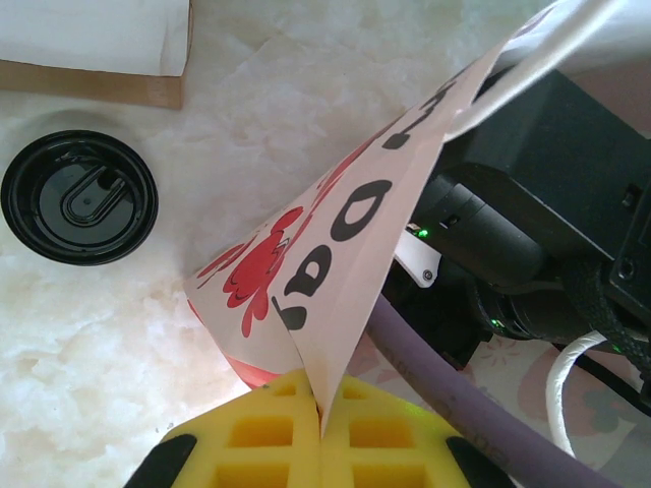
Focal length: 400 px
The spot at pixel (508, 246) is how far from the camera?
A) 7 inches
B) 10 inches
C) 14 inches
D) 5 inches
D
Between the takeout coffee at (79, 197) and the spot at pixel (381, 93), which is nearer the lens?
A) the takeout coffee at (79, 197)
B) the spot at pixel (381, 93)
A
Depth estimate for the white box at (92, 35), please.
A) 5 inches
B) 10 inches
B
